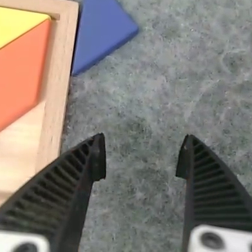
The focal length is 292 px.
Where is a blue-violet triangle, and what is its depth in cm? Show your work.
Pixel: (99, 23)
Edges: (80, 22), (137, 32)
Apparent size = √((137 − 80)² + (32 − 22)²) = 58 px
Actual size ≈ 3.4 cm
Depth = focal length × actual size ÷ apparent size = 292 × 3.4 ÷ 58 = 17.1 cm
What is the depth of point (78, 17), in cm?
17.3
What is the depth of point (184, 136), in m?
0.168
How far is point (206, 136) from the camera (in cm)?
17.0
